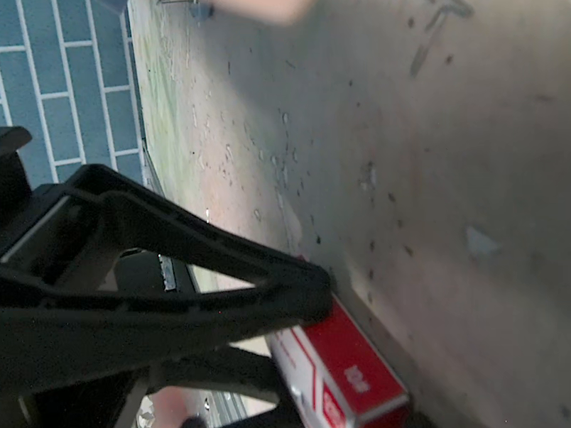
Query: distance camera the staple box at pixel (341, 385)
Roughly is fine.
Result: 4 inches
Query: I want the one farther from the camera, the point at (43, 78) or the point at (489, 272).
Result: the point at (43, 78)
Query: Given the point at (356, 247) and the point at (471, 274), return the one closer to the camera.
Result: the point at (471, 274)
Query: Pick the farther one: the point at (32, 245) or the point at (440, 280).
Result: the point at (32, 245)
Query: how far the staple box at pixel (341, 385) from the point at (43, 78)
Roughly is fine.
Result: 27 inches
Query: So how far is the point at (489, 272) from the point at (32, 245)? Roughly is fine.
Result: 4 inches
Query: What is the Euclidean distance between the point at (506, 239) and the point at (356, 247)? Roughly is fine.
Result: 2 inches
